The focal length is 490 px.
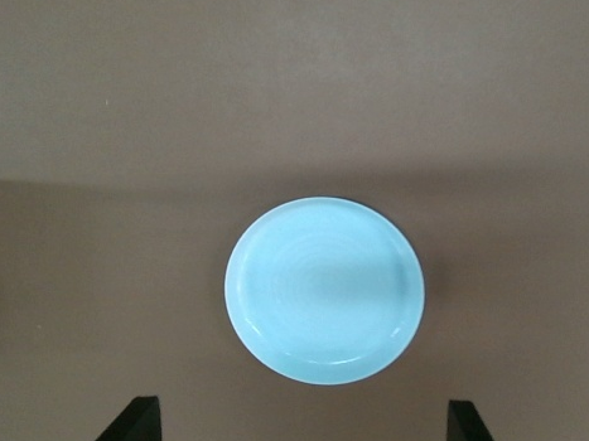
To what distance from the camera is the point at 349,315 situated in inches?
18.30

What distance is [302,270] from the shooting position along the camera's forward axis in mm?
464

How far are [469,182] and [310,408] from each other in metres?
0.28

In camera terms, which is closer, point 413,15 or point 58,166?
point 413,15

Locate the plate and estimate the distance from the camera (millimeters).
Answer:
(323,290), 465 millimeters

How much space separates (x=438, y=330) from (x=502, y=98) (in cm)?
22.2

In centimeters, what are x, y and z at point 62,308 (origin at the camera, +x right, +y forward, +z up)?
(-23.5, 51.6, -9.0)

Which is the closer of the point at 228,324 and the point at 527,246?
the point at 527,246

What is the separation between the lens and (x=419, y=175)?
1.409 ft

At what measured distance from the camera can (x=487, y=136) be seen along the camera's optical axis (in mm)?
412

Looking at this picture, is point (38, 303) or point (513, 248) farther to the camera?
point (38, 303)

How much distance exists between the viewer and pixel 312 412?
1.639 ft

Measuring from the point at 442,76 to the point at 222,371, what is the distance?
355 mm

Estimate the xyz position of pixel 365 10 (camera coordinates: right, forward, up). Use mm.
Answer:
(59, 407, 175)

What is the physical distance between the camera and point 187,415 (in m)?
0.52

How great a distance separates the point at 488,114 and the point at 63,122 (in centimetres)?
38.3

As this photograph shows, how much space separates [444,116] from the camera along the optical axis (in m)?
0.41

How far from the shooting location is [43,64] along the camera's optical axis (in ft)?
1.52
